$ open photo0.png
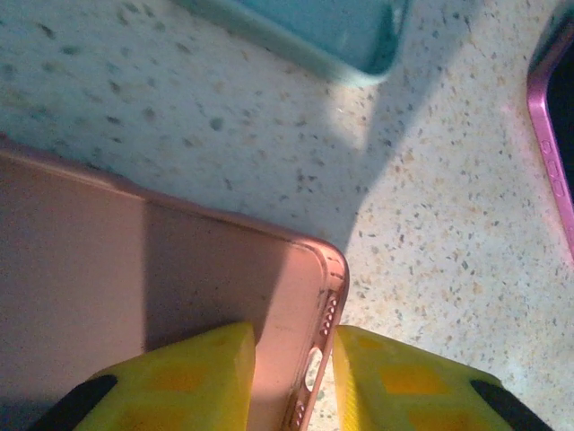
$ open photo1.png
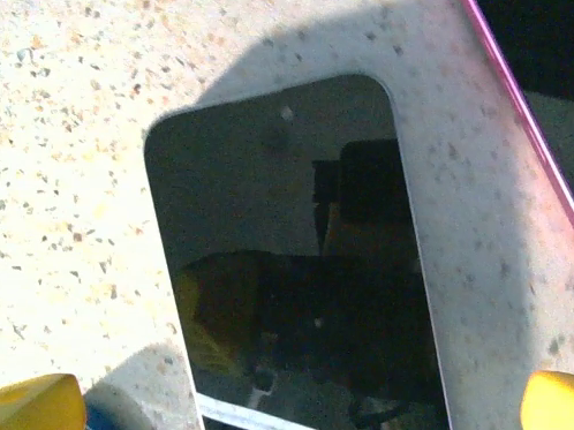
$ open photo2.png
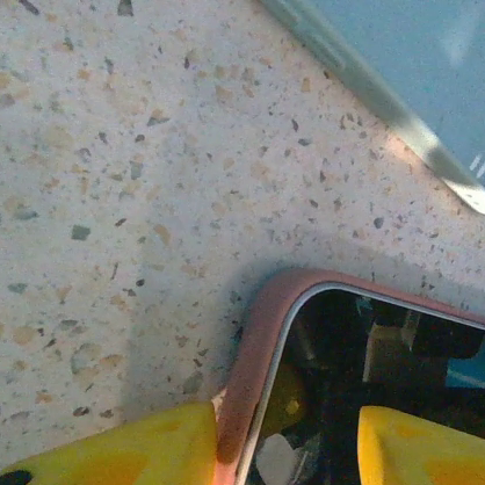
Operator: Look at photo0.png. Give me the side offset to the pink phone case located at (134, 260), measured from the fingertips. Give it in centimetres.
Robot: left by 3.4
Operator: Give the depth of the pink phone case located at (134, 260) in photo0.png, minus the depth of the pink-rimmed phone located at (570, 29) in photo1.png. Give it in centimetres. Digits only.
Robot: -3.4
